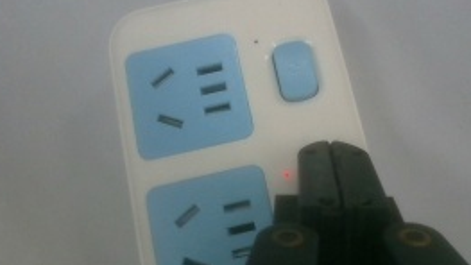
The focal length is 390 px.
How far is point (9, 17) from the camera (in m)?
0.152
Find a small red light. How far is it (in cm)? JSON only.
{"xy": [287, 174], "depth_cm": 11.1}
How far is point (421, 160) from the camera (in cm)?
14.3
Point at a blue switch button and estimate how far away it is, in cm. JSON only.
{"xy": [296, 70], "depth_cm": 11.4}
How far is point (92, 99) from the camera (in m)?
0.146
